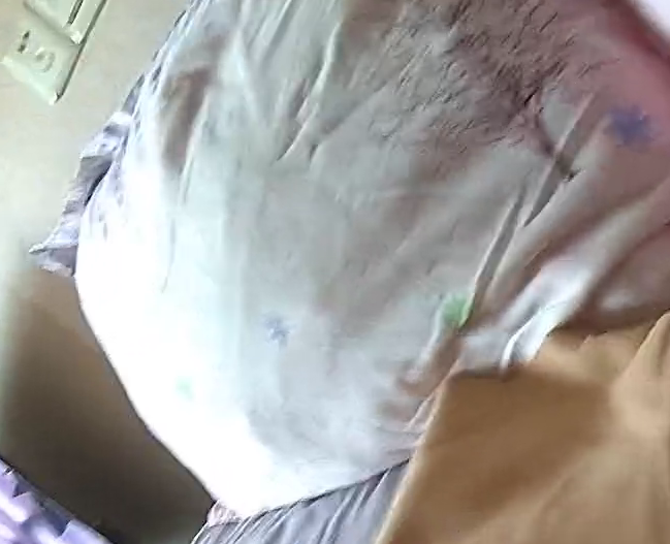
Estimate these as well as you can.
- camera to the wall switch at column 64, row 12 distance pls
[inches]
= 20.2
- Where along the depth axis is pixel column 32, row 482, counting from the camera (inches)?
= 35.8
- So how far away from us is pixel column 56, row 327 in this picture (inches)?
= 33.3
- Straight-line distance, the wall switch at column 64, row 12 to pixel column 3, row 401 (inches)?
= 32.3
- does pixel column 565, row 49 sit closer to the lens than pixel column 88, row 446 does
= yep
